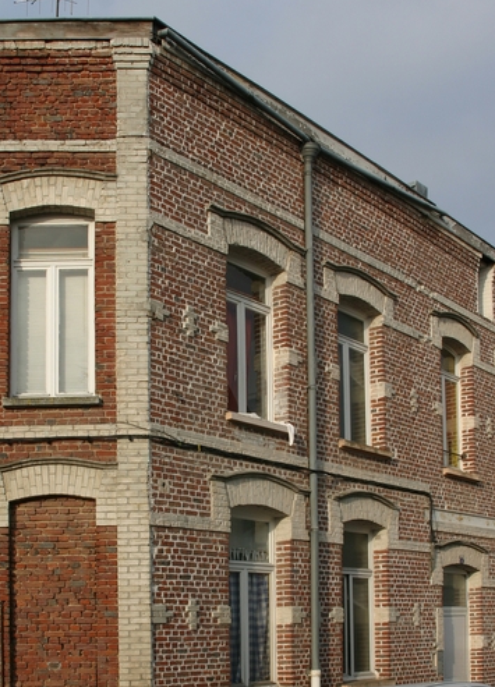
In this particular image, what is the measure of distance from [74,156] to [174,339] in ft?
7.93

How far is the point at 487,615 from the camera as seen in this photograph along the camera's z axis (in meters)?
20.4

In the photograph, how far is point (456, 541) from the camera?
768 inches

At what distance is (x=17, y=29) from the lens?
13967 millimetres

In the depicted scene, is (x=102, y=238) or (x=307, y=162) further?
(x=307, y=162)

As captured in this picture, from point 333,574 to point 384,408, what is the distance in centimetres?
296

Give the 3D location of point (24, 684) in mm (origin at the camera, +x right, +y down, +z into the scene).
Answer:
(-2409, 3685, 12555)

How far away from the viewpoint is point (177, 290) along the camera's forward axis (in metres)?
14.0

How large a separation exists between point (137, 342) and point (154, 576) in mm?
2644

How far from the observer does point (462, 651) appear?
19950 mm

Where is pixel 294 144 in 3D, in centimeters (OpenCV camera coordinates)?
(67, -280, 1665)

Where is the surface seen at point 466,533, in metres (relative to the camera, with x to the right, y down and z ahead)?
(3.76, 3.25, 19.97)

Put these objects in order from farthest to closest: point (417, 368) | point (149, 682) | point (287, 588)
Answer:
point (417, 368)
point (287, 588)
point (149, 682)

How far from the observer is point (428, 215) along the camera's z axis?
1990cm

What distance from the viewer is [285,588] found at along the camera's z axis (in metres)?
15.2

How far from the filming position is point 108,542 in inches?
510

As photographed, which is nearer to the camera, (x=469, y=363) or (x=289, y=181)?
(x=289, y=181)

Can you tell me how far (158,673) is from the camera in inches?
504

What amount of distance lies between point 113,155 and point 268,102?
3226 millimetres

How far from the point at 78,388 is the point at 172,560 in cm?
227

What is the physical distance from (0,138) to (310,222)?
185 inches

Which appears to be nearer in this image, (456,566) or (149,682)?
(149,682)

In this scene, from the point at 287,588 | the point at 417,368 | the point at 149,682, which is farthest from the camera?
the point at 417,368
